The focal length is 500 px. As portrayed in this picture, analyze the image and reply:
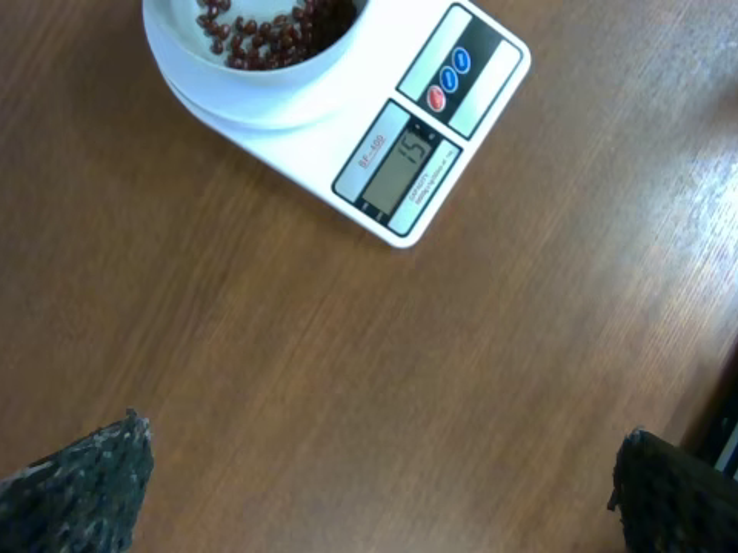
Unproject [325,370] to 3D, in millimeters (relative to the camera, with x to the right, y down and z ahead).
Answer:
(-28, 60, 321)

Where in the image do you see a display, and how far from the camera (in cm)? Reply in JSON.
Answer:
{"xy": [405, 155], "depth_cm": 30.7}

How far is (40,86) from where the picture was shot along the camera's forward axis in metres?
0.334

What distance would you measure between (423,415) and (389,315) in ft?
0.221

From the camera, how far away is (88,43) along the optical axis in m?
0.335

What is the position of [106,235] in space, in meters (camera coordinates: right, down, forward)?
(-0.169, -0.026, 0.328)

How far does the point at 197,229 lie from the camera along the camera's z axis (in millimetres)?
327

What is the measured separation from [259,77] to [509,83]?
15.8 centimetres

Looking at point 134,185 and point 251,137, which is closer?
point 251,137

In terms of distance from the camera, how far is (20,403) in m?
0.325

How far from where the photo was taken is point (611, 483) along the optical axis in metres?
0.313

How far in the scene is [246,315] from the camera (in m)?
0.323

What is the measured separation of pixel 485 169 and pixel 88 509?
0.293m

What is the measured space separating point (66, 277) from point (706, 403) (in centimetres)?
42.3

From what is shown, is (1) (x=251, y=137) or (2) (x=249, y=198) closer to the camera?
(1) (x=251, y=137)

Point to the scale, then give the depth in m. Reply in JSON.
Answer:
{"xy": [317, 151], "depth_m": 0.303}

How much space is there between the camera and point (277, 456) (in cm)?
31.9

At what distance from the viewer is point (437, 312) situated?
0.320 m
